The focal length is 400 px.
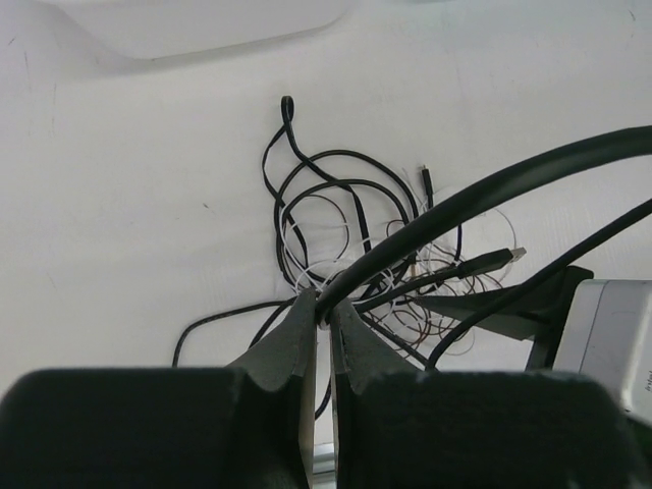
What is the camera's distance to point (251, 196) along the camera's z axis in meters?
0.436

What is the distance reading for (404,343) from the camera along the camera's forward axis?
0.426 metres

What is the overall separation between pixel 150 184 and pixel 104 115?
3.73 inches

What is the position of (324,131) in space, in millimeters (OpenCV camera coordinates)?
(-5, -131, 442)

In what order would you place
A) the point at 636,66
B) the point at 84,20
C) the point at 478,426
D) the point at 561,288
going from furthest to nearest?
the point at 636,66, the point at 84,20, the point at 561,288, the point at 478,426

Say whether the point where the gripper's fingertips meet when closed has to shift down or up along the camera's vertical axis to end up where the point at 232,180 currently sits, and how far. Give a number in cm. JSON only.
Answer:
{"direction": "up", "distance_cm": 9.4}

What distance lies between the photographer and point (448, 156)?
44.2 centimetres

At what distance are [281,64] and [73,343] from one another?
379 mm

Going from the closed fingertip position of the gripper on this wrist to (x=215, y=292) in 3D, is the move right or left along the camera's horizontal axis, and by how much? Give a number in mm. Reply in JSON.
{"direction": "left", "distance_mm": 120}

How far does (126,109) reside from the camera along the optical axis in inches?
17.32

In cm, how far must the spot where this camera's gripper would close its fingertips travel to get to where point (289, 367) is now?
7.3

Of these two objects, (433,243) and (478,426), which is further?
(433,243)

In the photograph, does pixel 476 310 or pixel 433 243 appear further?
pixel 433 243

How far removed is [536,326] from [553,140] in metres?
0.317

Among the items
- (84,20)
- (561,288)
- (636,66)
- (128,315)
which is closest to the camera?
(561,288)

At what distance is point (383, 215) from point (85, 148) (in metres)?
0.337

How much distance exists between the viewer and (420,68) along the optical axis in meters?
0.449

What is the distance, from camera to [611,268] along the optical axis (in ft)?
1.435

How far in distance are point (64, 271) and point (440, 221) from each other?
0.459m

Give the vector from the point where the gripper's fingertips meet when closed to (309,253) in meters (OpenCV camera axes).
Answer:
(-0.019, -0.015, 0.283)

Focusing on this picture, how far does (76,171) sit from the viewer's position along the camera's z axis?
43.5 centimetres

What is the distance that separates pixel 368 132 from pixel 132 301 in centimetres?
31.4

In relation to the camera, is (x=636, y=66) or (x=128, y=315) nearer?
(x=128, y=315)

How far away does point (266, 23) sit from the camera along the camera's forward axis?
42.4 cm

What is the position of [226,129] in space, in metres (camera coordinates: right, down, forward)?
(-0.113, -0.134, 0.440)

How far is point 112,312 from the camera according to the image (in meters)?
0.425

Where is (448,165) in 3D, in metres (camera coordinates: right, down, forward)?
(0.133, -0.094, 0.442)
